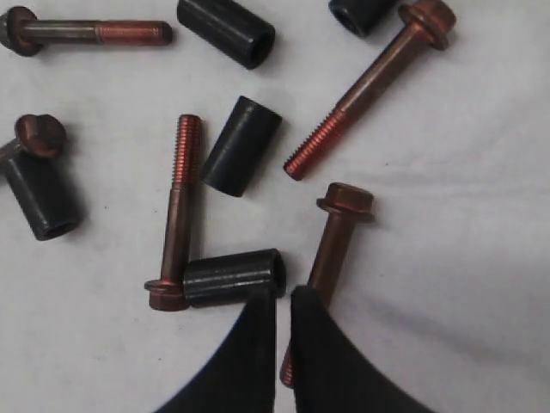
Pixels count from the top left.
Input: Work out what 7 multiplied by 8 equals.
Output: 7 multiplied by 8 equals 56.
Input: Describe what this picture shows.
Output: Several copper-brown flanged bolts and black cylindrical sleeves lie scattered on a pale surface, with dark gripper fingers reaching in from the bottom edge.
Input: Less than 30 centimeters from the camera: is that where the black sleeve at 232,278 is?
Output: yes
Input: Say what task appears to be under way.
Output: A gripper seems to be getting ready to pick up one of the scattered parts, though the exact goal isn't clear.
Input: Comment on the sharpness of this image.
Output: The image is slightly soft and grainy, and the dark gripper fingers at the bottom are blurred.
